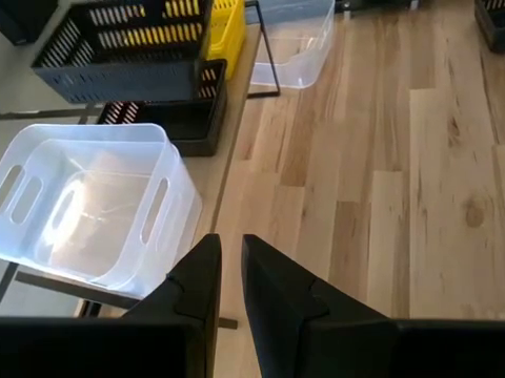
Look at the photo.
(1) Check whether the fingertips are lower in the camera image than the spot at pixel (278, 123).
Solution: Yes.
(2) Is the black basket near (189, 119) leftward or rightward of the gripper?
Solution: Left, no doubt.
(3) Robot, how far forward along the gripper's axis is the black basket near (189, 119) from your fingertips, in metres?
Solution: Looks like 0.347 metres.
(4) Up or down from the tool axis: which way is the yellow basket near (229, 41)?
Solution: It's up in the gripper's frame.
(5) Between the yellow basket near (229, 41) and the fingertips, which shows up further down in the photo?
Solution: The fingertips are further down in the photo.
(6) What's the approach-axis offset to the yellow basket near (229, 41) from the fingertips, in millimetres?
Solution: Around 348 millimetres forward.
